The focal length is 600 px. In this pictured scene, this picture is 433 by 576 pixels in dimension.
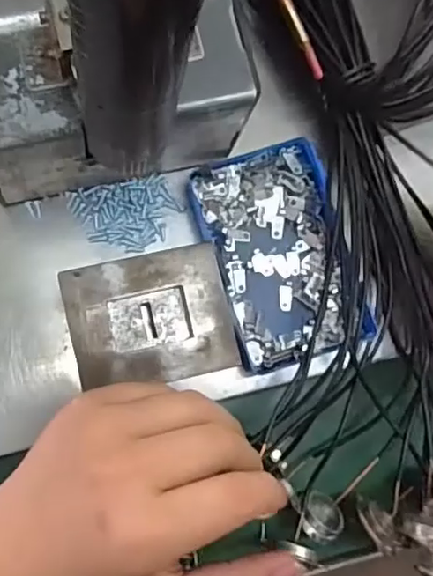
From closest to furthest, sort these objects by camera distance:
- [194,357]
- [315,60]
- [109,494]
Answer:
[109,494]
[194,357]
[315,60]

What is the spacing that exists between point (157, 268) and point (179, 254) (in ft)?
0.042

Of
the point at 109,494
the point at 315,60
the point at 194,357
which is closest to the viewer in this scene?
the point at 109,494

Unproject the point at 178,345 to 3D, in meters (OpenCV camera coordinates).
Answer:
(-0.019, 0.029, 0.292)

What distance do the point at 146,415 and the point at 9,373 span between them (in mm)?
108

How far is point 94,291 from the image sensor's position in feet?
0.950

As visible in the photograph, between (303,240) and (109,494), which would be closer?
(109,494)

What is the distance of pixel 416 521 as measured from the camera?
0.304m

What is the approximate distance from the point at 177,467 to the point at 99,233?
0.470ft

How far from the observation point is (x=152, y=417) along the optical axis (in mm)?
239

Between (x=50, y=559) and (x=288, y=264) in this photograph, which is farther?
(x=288, y=264)

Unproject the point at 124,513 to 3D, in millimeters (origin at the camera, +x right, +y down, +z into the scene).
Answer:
(-33, 82, 208)

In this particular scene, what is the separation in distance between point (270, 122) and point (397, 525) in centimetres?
22.8

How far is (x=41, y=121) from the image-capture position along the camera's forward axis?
24.1cm

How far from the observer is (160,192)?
12.85 inches

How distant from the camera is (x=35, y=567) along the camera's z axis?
0.214 meters

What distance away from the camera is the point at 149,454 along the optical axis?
0.225 metres

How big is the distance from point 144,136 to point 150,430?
0.113 meters

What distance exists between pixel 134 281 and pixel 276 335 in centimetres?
8.3

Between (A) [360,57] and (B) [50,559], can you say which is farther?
(A) [360,57]

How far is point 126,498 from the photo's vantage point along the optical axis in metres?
0.210

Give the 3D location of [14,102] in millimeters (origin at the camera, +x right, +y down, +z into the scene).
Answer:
(-83, -76, 240)

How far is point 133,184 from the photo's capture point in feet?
1.060
